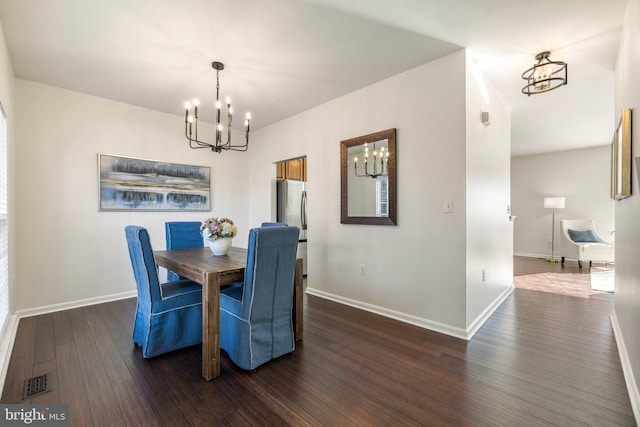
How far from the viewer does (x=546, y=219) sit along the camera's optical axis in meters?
7.07

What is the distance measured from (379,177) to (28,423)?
10.5 ft

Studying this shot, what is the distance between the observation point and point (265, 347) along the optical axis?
215cm

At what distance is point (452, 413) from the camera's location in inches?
64.2

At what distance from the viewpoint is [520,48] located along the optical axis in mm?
2582

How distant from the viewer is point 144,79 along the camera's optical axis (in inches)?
123

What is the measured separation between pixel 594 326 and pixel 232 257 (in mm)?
3650

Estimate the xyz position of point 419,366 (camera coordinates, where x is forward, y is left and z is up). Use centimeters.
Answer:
(213, -74, -114)

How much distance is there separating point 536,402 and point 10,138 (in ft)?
16.0

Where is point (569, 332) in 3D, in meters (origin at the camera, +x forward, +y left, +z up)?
(2.73, -2.39, -1.14)

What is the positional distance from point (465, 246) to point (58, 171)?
4572 mm

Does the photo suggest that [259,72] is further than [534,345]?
Yes

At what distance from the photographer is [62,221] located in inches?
134

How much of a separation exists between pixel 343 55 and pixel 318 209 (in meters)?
1.94

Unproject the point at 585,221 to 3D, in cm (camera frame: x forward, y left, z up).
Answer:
(636, -592, -18)

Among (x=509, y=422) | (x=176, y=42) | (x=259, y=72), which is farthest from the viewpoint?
(x=259, y=72)

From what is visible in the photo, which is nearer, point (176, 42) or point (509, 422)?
point (509, 422)

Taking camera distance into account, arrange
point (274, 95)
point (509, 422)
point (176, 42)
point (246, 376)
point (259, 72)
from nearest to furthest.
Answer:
point (509, 422)
point (246, 376)
point (176, 42)
point (259, 72)
point (274, 95)

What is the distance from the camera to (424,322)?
9.39 ft

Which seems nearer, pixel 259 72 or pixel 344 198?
pixel 259 72

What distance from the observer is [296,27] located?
7.44 ft

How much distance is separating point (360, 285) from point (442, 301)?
0.98 m

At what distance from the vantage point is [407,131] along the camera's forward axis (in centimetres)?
299
